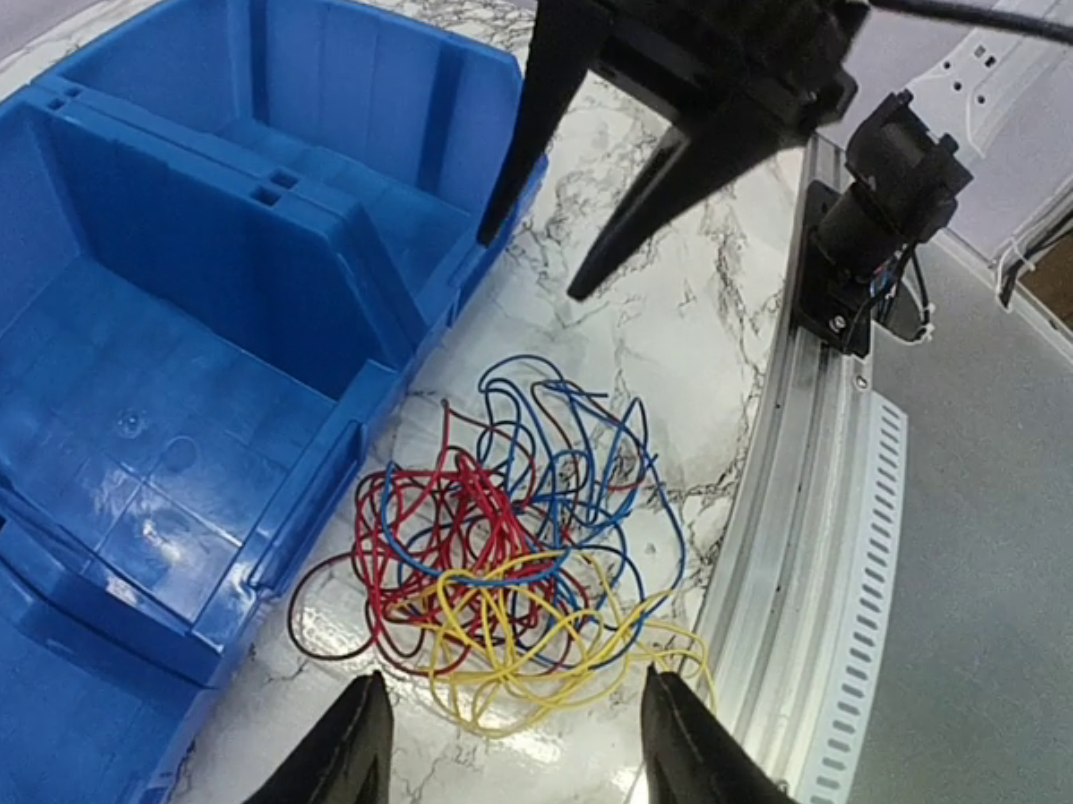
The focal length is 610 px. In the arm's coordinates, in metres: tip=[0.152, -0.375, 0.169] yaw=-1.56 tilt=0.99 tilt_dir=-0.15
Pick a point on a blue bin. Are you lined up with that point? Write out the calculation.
Blue bin: at (203, 253)
Going straight down, the gripper lands at: (426, 710)
Offset right in the image ≈ -0.115 m
Offset up in the image ≈ 0.169 m
Image right, in the arm's axes = (cos(yaw), sin(yaw)) = (cos(-1.56), sin(-1.56)) = (0.011, -1.000)
Image up, in the arm's axes = (-sin(yaw), cos(yaw)) = (1.000, 0.011)
Move = offset right × image right + offset up × image up = -0.115 × (0.011, -1.000) + 0.169 × (1.000, 0.011) = (0.168, 0.117) m
Goal = tip + move = (0.152, -0.375) + (0.168, 0.117) = (0.320, -0.258) m
Length of the move = √(0.168² + 0.117²) = 0.205 m
Lined up (within 0.02 m)? 0.205 ≥ 0.02, so no
